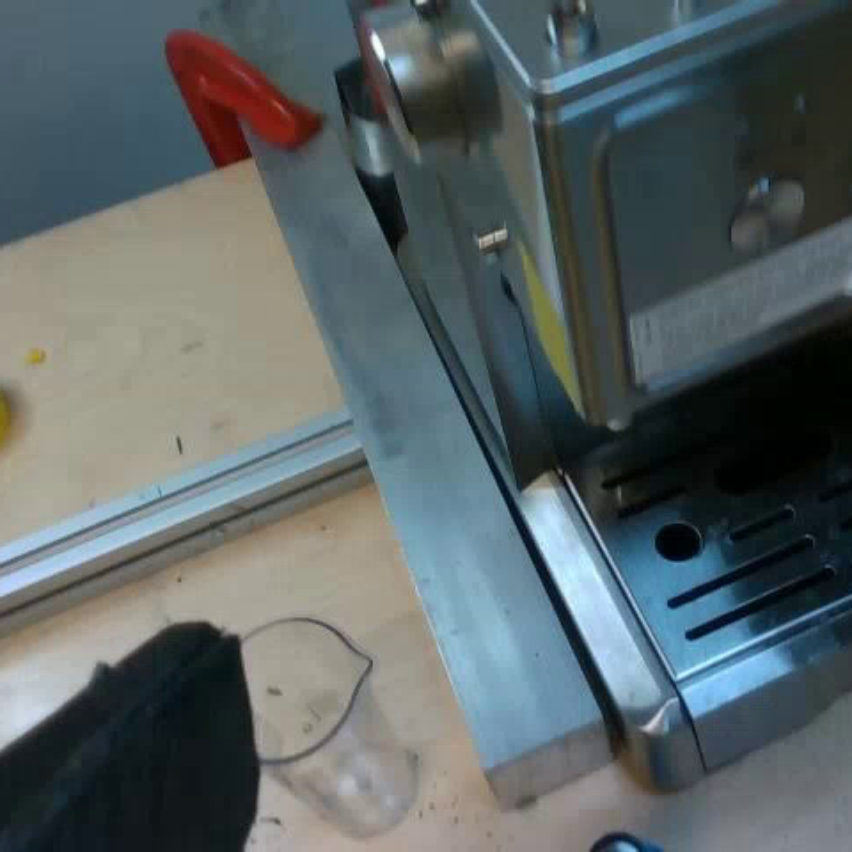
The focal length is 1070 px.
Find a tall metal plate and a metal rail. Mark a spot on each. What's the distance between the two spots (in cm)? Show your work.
Tall metal plate: pixel (426, 480), depth ≈ 48.5 cm
Metal rail: pixel (160, 515), depth ≈ 51.7 cm
Difference in the image plane ≈ 13.2 cm
Depth difference = 51.7 − 48.5 = 3.2 cm
Total distance = √(difference in the image plane² + depth difference²) = √(13.2² + 3.2²) = 13.6 cm
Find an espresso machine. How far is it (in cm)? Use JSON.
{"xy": [746, 231], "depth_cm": 24.0}
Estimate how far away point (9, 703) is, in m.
0.504
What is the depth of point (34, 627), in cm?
52.5
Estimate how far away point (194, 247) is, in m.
0.661
